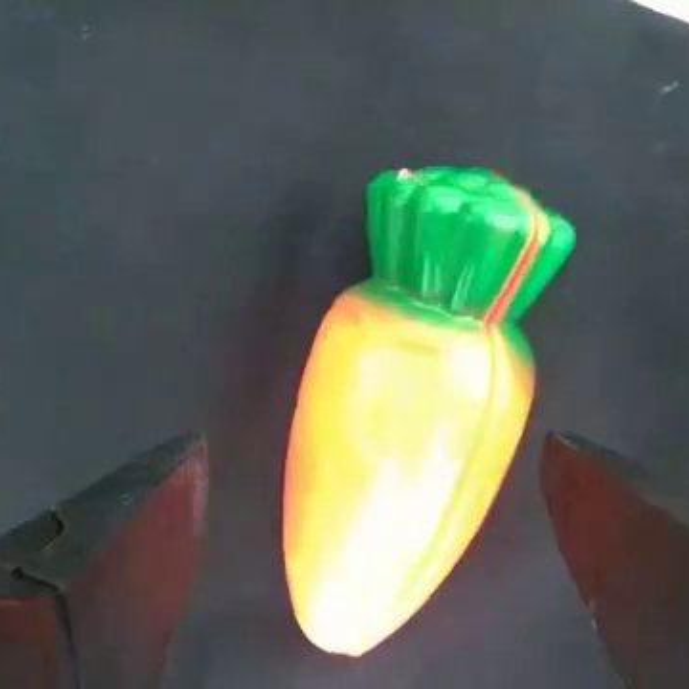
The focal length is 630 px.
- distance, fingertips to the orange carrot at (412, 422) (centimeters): 1
